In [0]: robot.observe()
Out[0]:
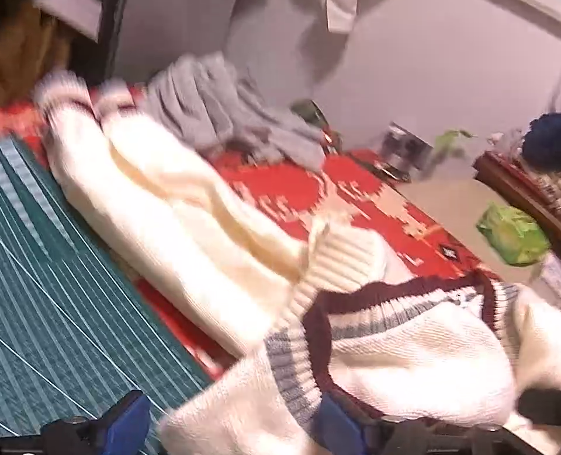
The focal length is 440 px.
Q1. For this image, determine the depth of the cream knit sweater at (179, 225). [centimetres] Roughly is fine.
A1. 26

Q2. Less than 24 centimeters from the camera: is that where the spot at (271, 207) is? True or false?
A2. False

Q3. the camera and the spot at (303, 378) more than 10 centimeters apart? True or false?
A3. True

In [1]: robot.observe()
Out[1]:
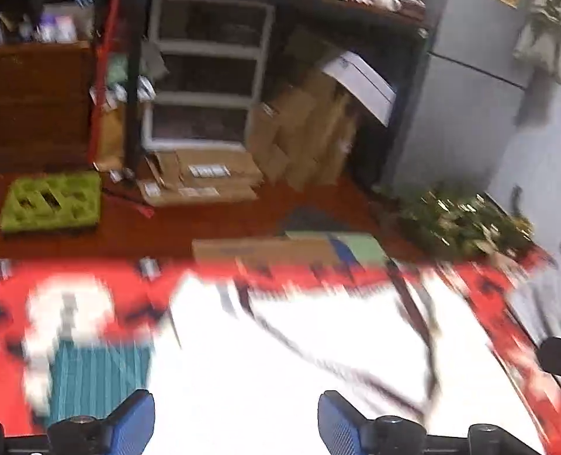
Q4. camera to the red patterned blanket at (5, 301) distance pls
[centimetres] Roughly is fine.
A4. 29

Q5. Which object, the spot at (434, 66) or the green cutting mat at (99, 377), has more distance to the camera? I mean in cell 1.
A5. spot at (434, 66)

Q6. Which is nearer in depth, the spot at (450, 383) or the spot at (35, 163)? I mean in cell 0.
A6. spot at (450, 383)

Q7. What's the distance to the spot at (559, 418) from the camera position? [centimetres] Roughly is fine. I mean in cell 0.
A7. 18

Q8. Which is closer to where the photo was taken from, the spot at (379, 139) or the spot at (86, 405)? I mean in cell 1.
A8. spot at (86, 405)

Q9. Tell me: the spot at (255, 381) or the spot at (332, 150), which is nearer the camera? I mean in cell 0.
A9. spot at (255, 381)

